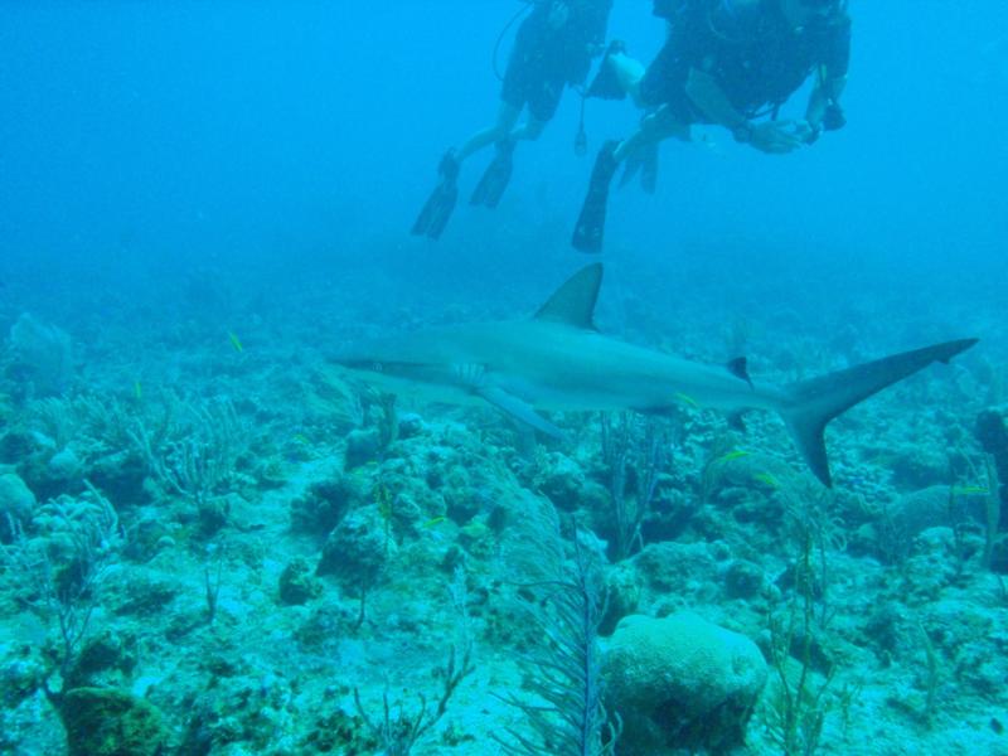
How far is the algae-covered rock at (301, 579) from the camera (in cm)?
355.1
